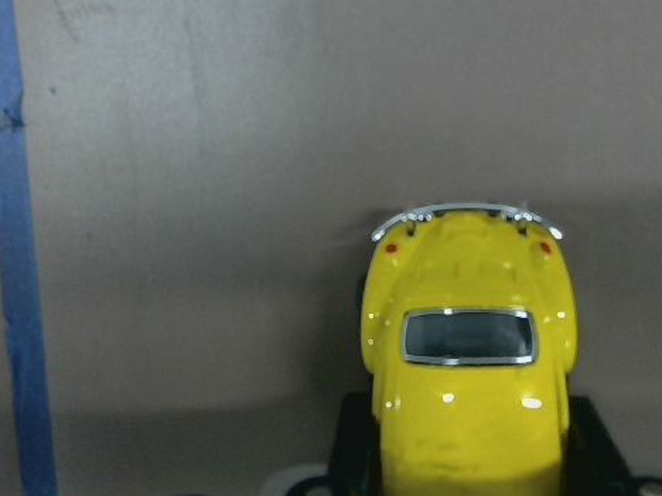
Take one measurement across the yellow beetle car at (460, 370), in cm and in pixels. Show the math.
True span ≈ 4.2 cm
Opposite edges: (368, 370), (569, 370)
Span in pixels = 569 - 368 = 201 px
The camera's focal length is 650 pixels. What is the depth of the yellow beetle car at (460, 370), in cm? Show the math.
Depth = focal length · true span / span in pixels = 650 · 4.2 / 201 = 13.6 cm
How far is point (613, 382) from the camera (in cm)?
15.5
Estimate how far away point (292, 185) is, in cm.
15.7
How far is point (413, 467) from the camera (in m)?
0.126
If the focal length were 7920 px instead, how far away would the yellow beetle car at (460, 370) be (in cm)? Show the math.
Depth = focal length · true span / span in pixels = 7920 · 4.2 / 201 = 165.5 cm
